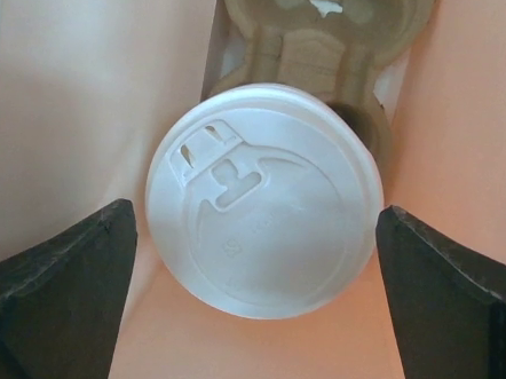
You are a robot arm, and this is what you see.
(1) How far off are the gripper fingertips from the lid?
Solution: 1.4 cm
